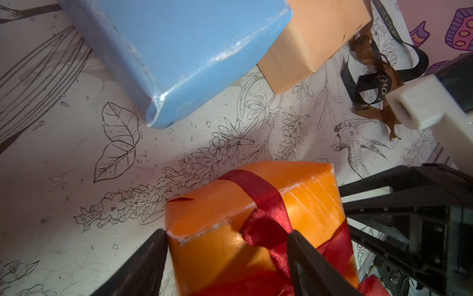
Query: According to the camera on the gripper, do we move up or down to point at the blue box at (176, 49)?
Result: Up
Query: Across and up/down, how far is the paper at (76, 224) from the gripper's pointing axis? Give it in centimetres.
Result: 12.3 centimeters left / 2.7 centimeters down
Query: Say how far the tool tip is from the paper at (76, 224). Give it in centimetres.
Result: ~13.0 centimeters
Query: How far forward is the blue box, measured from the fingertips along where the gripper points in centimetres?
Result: ~4.6 centimeters
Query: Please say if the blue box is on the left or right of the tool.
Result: Left
